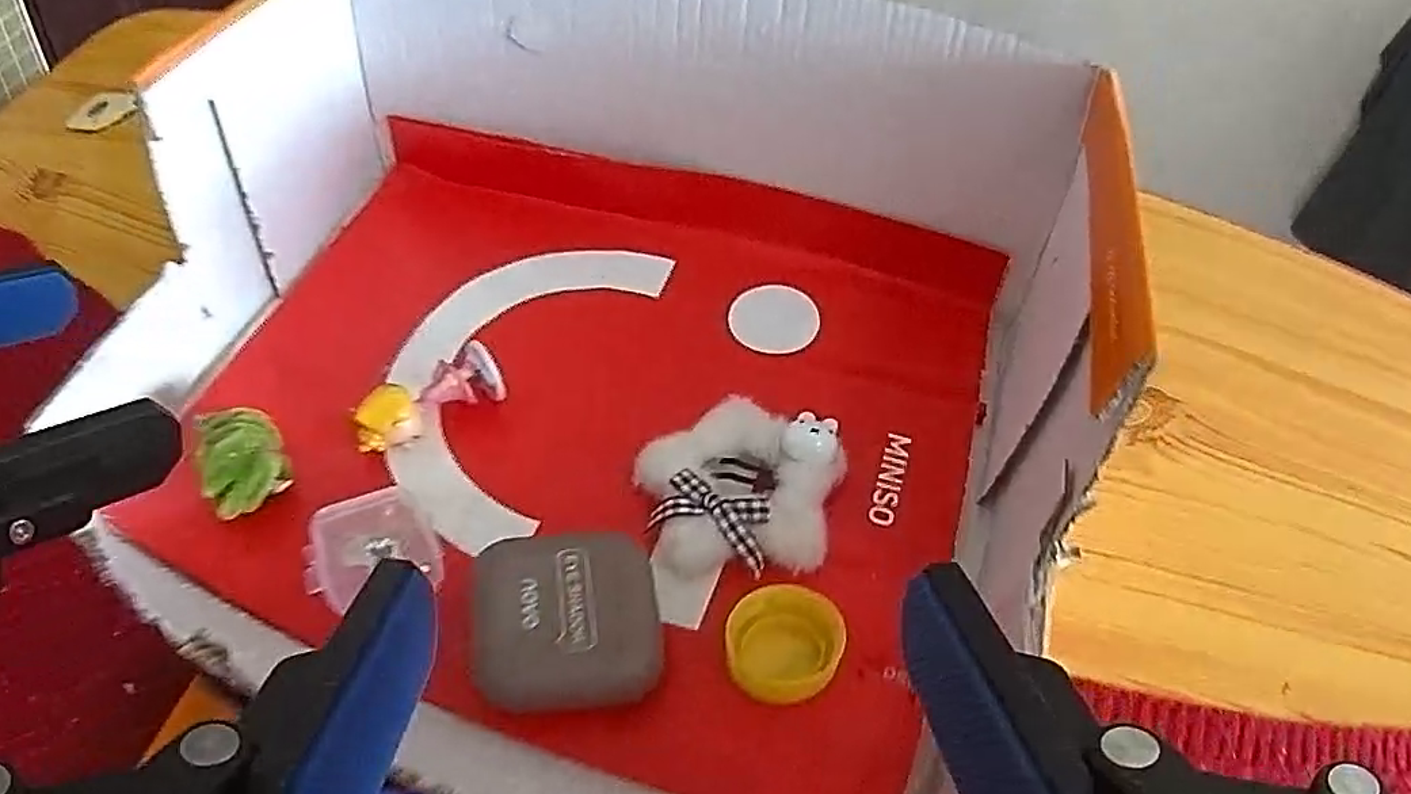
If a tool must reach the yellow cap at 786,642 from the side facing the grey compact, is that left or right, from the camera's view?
left
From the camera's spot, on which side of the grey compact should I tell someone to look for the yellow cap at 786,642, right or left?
right
